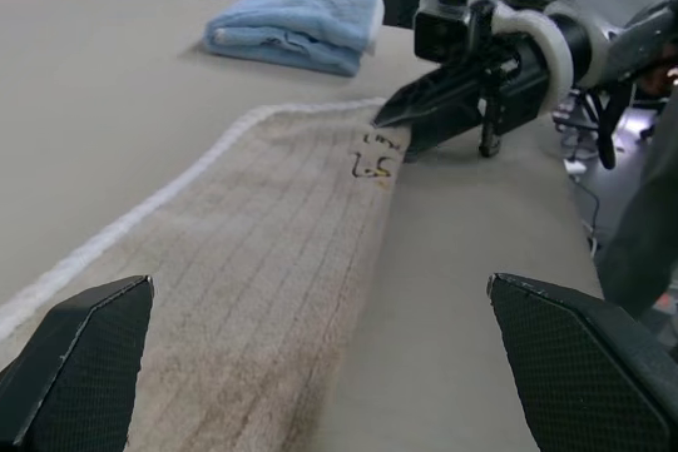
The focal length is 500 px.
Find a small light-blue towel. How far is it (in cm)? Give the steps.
Position in the image: (320, 30)
Opposite edges: (225, 11), (376, 36)
Span in the image = sqrt((376 - 225)**2 + (36 - 11)**2) = 153 px
True span ~ 14.2 cm
Distance = focal length * true span / span in the image = 500 * 14.2 / 153 = 46.4 cm
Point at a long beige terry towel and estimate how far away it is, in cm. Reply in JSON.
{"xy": [258, 253], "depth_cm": 20.8}
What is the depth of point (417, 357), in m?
0.18
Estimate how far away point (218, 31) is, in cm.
45.6
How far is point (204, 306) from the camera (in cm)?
17.8
